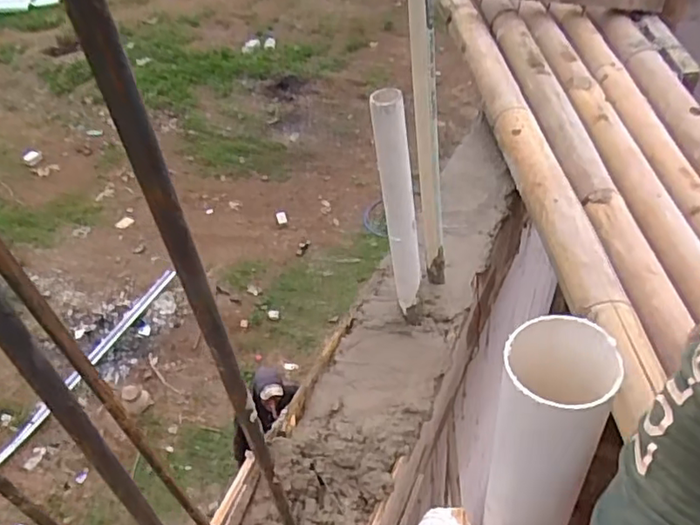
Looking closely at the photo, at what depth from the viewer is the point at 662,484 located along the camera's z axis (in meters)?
0.334

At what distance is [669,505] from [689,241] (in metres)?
0.513

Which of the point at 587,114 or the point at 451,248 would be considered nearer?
the point at 451,248

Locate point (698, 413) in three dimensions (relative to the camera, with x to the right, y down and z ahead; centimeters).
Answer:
(19.4, 8.4, 32.5)

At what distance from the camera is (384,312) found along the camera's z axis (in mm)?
781

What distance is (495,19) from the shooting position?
1295mm

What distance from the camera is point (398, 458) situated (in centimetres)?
64.1

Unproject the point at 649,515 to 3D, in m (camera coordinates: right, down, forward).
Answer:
(0.175, 0.148, 0.337)

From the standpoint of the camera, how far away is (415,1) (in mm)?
715

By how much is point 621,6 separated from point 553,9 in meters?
0.130

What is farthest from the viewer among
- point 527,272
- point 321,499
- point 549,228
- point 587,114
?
point 527,272

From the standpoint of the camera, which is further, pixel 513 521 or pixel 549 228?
pixel 549 228

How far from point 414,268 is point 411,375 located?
13.0 cm

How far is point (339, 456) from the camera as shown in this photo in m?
0.636

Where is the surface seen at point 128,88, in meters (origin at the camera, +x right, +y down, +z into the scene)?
(-0.048, -0.037, 0.132)

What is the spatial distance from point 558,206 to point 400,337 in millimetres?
279

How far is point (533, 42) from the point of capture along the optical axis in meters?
1.197

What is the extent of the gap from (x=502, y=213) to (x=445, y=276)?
0.165 m

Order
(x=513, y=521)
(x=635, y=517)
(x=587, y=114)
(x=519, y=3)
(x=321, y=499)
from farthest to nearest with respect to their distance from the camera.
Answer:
(x=519, y=3), (x=587, y=114), (x=321, y=499), (x=513, y=521), (x=635, y=517)

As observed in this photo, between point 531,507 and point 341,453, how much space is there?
22.7 centimetres

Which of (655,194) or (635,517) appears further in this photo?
(655,194)

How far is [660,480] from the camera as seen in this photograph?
336 mm

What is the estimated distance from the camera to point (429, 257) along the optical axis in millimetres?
779
